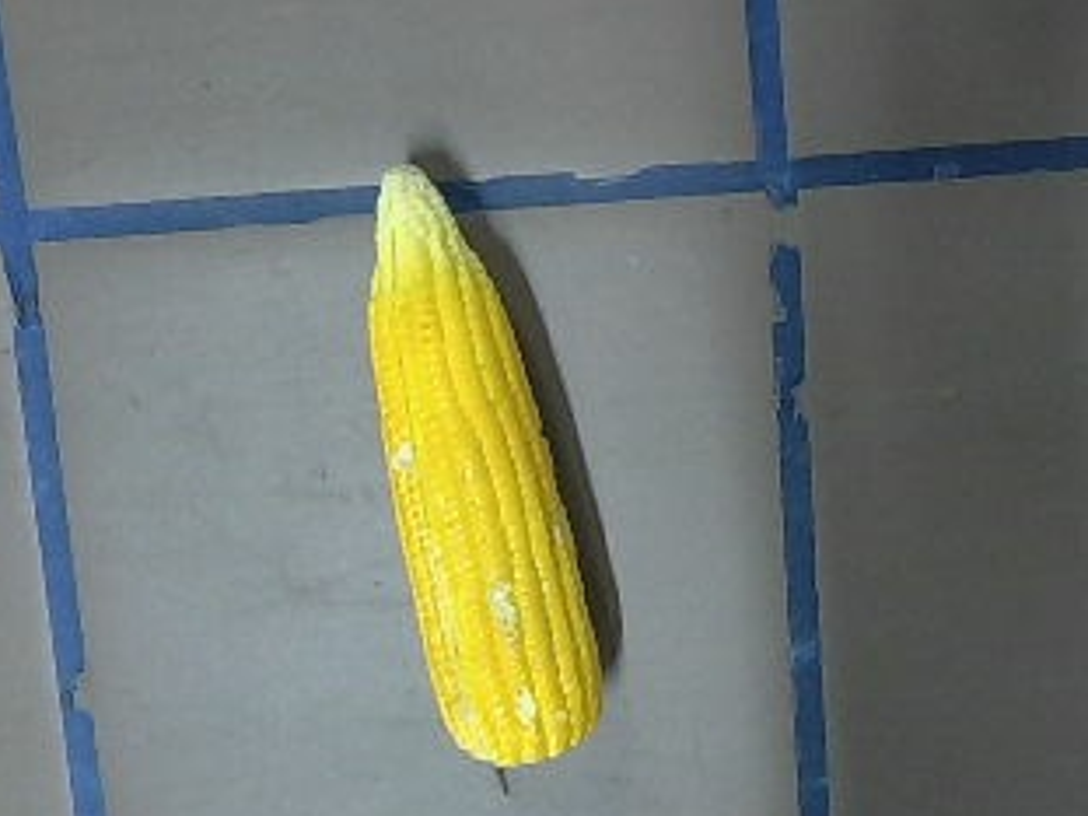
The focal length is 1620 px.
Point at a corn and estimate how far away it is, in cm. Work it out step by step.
Position in the image: (488, 541)
Opposite edges: (406, 170), (535, 762)
Span in the image = √((535 - 406)² + (762 - 170)²) = 606 px
Physical span ≈ 19.0 cm
Depth = focal length × physical span / span in the image = 1620 × 19.0 / 606 = 50.8 cm
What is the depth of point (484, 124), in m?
0.50
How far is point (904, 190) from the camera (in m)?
0.51
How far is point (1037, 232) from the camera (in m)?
0.51
